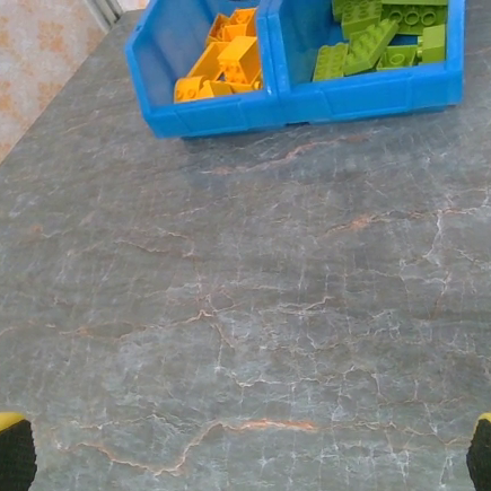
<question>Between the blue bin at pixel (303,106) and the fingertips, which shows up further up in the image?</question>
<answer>the blue bin at pixel (303,106)</answer>
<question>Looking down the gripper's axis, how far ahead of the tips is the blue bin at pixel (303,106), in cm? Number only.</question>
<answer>35.7</answer>
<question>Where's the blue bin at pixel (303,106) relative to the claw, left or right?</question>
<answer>right</answer>
